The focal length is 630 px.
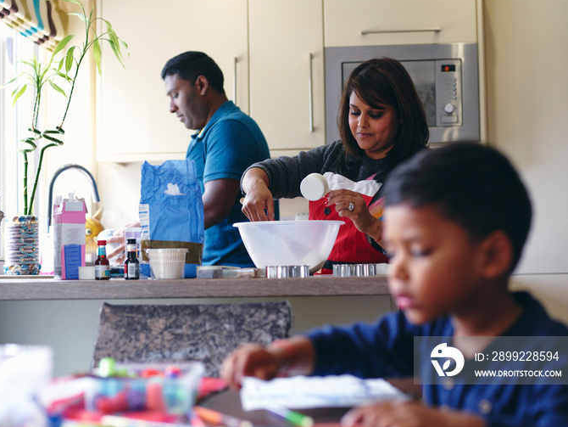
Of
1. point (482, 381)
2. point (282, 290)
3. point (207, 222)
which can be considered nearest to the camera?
point (482, 381)

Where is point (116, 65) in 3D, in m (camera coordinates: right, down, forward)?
(-0.77, -0.68, 2.91)

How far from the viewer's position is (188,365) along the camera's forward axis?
608 mm

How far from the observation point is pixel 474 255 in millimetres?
641

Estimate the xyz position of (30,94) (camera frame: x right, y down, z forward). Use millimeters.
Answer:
(-1157, -541, 2875)

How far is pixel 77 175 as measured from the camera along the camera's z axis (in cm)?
298

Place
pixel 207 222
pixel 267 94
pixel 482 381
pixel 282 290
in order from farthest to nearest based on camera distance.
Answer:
pixel 267 94, pixel 207 222, pixel 282 290, pixel 482 381

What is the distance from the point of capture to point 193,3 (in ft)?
9.38

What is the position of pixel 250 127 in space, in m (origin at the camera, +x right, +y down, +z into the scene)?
(-0.10, -0.25, 1.87)

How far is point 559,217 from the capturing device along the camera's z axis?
2.81 metres

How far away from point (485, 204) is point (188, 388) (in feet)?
1.12

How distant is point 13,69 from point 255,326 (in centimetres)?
223

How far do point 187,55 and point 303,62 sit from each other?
2.76 feet

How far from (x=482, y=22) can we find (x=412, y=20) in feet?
1.02

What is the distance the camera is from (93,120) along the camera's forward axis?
2957mm

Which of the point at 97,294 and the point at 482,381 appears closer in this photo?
the point at 482,381

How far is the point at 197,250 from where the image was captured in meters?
1.37

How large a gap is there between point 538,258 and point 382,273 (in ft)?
5.88

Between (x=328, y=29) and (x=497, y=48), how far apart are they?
30.5 inches

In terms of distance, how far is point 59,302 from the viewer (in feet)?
4.06

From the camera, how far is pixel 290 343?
2.49ft

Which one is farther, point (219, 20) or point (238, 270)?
point (219, 20)

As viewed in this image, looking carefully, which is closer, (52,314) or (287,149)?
(52,314)
